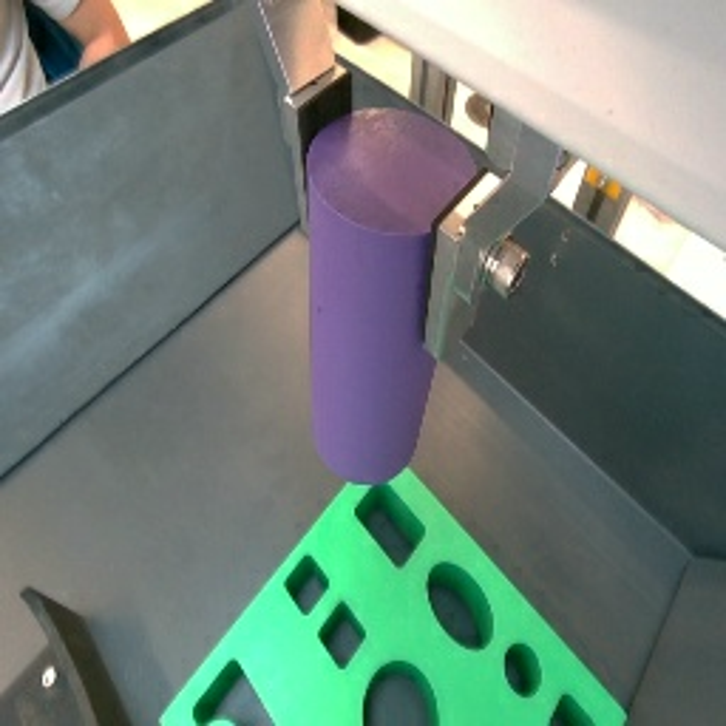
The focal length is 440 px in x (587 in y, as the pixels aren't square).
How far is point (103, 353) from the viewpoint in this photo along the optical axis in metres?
0.46

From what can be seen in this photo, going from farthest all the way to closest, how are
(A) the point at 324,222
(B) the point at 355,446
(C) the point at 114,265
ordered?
(C) the point at 114,265 > (B) the point at 355,446 > (A) the point at 324,222

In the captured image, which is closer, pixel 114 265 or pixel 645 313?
pixel 645 313

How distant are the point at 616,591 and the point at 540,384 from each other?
15.1 cm

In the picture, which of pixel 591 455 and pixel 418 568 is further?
pixel 591 455

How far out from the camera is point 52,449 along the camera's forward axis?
442 millimetres

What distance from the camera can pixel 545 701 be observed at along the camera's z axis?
29.9cm

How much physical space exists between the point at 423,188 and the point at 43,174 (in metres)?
0.41

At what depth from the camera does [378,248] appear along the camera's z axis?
114mm

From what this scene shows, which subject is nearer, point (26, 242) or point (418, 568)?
point (418, 568)

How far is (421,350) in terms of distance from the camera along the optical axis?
0.460 feet

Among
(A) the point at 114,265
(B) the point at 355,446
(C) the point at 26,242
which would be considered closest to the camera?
(B) the point at 355,446

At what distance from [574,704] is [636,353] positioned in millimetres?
204

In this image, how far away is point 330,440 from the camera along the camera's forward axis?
0.17m

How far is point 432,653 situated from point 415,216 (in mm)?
273

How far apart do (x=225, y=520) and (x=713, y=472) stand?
16.14 inches

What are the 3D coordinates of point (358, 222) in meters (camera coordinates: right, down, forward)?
(0.001, -0.027, 0.112)

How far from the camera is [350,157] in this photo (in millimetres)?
126

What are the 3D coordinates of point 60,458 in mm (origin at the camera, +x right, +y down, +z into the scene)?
(-293, 71, 437)

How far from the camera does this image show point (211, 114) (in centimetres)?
47.5

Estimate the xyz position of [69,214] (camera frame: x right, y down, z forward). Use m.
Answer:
(-0.267, -0.104, 0.410)

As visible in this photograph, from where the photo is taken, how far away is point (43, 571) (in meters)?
0.39

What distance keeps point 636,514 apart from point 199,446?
0.42 m
